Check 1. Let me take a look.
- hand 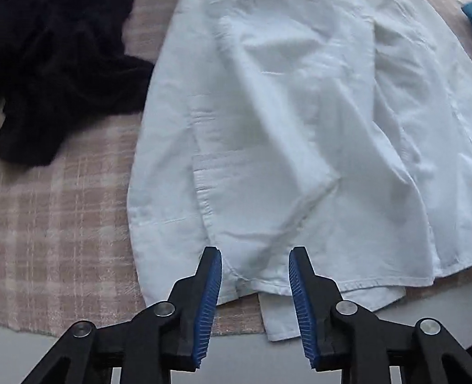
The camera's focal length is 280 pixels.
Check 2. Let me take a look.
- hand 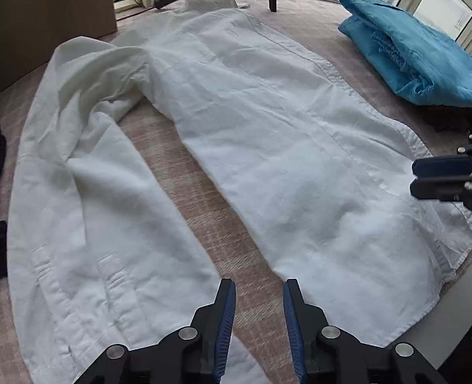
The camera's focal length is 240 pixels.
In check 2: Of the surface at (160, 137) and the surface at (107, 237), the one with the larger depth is the surface at (160, 137).
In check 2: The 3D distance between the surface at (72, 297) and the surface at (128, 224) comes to 7.7 centimetres.
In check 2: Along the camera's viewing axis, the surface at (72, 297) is 14.6 centimetres out.
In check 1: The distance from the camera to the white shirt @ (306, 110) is 19.6 centimetres.
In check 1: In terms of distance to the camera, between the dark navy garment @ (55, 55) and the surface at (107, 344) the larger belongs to the dark navy garment @ (55, 55).
